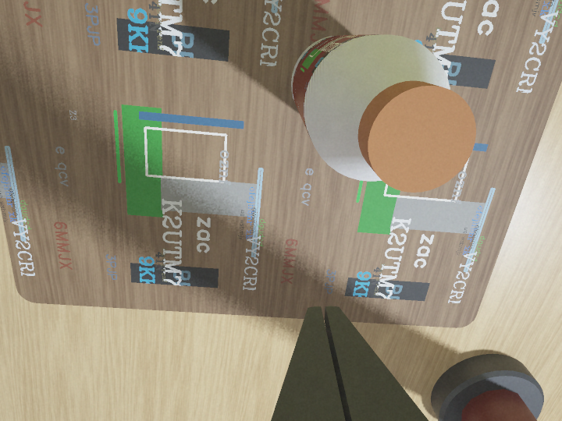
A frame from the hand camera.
further back: the bottle near <396, 122> or point <26, 226> ... point <26, 226>
estimated depth of point <258, 247> (centimeters) ... 29
point <26, 226> ↔ the bottle near <396, 122> distance (centimeters) ... 27
farther from lens, point <131, 196> or point <142, 418> ... point <142, 418>
camera-to-point <219, 168> distance (centimeters) ... 27
depth at point <65, 223> (centimeters) ... 28
estimated depth of point <357, 238> (centimeters) ... 29
